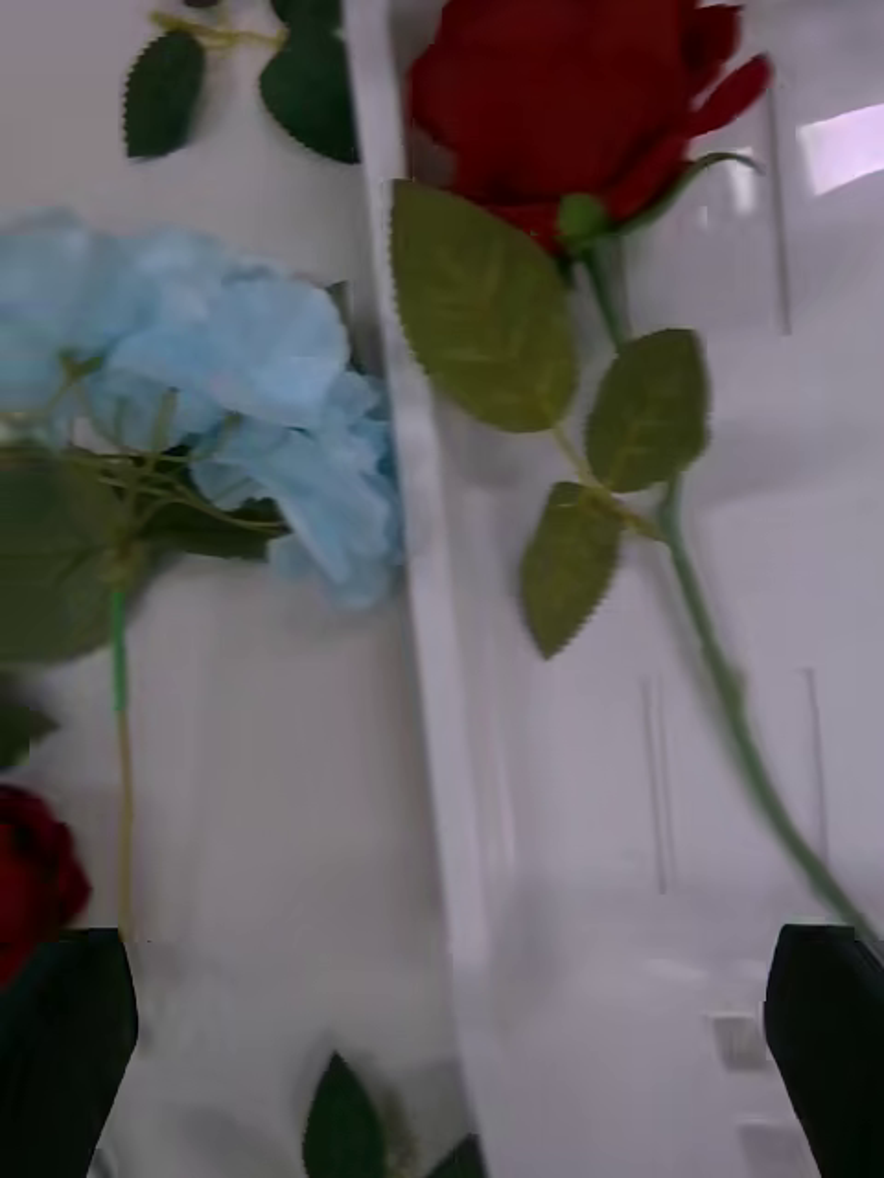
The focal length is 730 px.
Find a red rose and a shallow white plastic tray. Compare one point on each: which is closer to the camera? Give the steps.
Red rose: pixel (523, 107), depth ≈ 16.2 cm
Shallow white plastic tray: pixel (616, 923), depth ≈ 24.0 cm
Depths: 16.2 < 24.0
Closer: red rose
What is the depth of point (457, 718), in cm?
21.7
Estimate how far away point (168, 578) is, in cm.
27.6
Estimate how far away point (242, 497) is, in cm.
22.8
